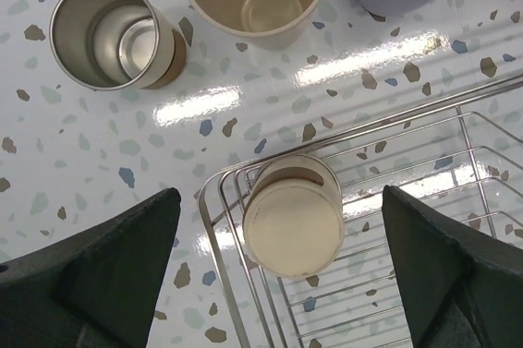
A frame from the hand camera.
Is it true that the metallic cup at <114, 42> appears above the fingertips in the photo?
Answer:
Yes.
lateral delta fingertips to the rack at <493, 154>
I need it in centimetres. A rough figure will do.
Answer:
It comes to 19 centimetres right.
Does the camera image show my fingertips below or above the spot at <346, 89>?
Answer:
In the camera image, the fingertips are below the spot at <346, 89>.
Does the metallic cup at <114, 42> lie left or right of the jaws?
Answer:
I'd say left.
